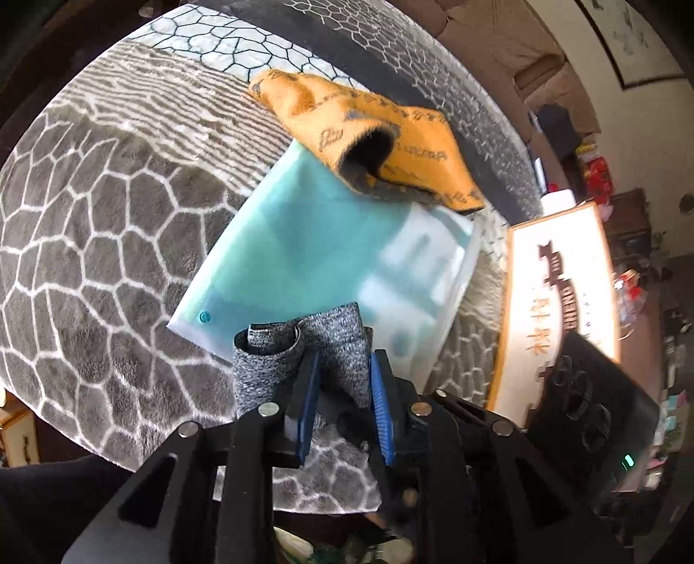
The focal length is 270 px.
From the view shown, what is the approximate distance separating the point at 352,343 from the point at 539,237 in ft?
1.11

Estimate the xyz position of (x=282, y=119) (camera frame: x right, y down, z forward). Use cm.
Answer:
(-4.0, -10.7, 14.0)

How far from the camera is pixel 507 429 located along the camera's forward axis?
6.6cm

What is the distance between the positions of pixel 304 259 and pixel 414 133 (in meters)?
0.19

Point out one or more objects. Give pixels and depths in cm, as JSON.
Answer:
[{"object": "translucent teal pouch", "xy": [304, 243], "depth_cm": 14.1}, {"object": "orange towel", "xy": [368, 130], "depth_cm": 10.8}, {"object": "grey speckled cloth", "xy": [299, 351], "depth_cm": 11.4}]

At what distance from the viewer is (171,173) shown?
119mm

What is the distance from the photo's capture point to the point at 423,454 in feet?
0.21

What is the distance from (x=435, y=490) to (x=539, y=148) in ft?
4.94

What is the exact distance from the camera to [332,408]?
0.12 m

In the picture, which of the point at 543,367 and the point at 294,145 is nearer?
the point at 294,145

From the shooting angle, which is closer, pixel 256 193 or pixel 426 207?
pixel 256 193

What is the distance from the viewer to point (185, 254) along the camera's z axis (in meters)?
0.12

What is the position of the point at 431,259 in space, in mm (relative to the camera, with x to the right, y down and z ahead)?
(61, -23, 186)

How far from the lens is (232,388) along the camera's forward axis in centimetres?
12.8

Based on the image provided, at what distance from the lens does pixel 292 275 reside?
0.455 feet

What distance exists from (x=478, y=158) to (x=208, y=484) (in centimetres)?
45.6

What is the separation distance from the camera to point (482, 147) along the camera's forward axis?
1.194 ft
